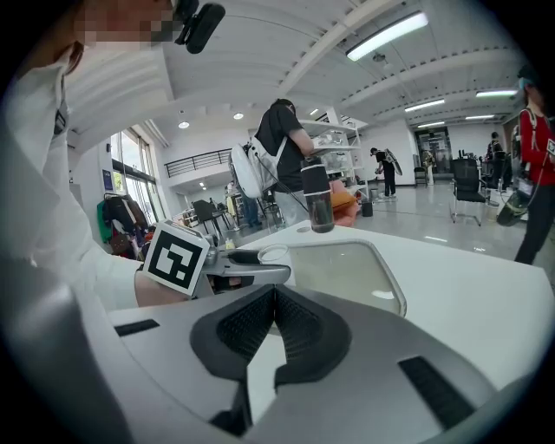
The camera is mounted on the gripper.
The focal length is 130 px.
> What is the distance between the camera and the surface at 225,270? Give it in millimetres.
151 millimetres or so.
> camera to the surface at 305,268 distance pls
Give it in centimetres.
It's roughly 27.9 centimetres from the lens.
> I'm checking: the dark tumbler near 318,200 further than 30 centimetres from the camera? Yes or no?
Yes.
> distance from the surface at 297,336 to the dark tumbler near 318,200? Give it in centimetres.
About 38.3 centimetres, straight-line.
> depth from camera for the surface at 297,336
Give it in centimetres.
About 7.1 centimetres.
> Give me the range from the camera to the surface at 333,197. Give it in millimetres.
Depth: 1471 millimetres.
